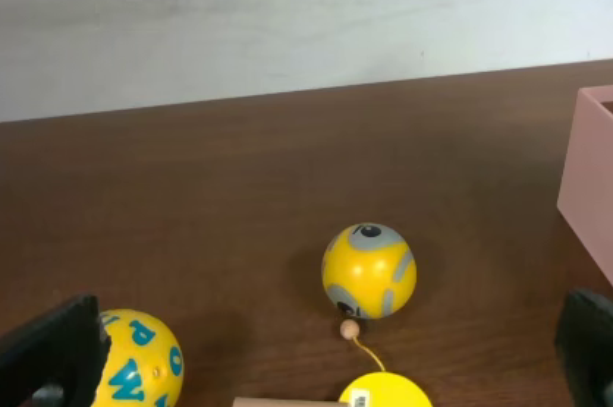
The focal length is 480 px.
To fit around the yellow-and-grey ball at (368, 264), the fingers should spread 2 inches.
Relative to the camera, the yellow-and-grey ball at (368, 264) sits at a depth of 11 inches.
